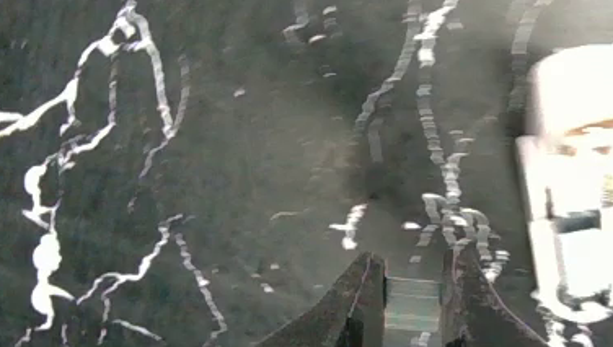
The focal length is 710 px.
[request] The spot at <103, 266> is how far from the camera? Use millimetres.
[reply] 251 mm.
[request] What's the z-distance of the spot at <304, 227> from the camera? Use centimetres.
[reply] 23.5 cm.
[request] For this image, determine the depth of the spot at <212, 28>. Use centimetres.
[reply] 22.2 cm.
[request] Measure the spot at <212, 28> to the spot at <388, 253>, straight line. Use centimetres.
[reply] 8.9 cm.
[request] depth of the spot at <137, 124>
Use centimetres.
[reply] 23.5 cm.
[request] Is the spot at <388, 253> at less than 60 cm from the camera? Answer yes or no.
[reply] Yes.
